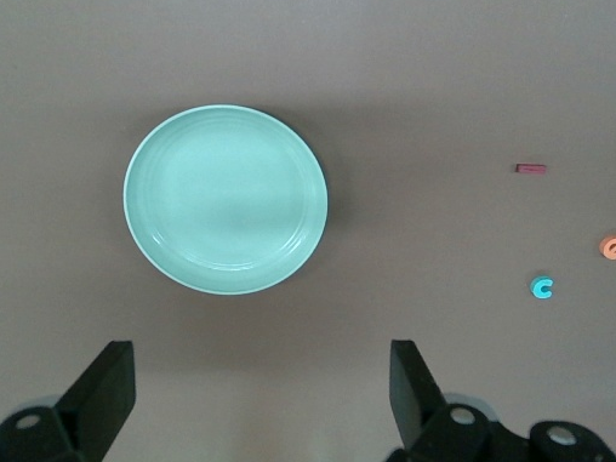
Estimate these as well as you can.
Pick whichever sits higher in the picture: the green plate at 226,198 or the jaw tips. The green plate at 226,198
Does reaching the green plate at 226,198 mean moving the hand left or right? Left
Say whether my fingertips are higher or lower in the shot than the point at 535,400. Higher
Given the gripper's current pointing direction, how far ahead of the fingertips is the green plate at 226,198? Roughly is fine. Approx. 0.32 m
